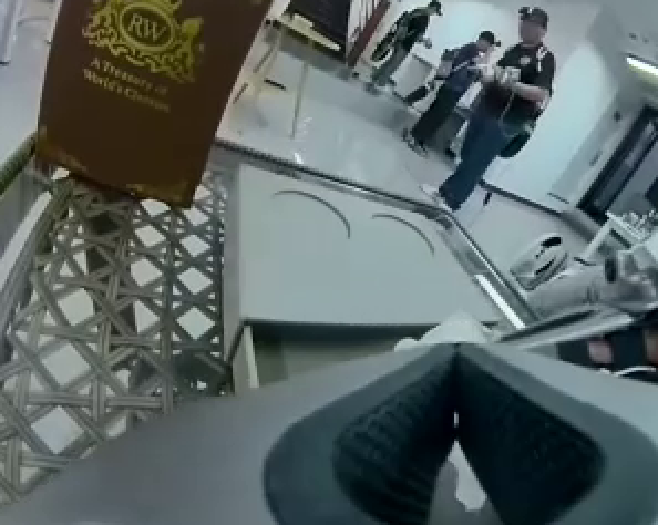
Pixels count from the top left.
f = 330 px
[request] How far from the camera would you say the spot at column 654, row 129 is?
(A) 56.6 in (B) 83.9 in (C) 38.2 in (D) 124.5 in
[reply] D
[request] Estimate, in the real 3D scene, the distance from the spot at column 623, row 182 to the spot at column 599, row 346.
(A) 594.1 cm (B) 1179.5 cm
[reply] A
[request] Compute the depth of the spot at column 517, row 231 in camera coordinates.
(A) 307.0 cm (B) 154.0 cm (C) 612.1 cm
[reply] A
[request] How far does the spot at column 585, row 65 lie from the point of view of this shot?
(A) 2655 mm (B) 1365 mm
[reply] A
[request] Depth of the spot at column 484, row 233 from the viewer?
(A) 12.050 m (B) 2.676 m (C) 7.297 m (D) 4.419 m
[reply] B
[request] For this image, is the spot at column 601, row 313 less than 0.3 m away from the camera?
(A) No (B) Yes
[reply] B
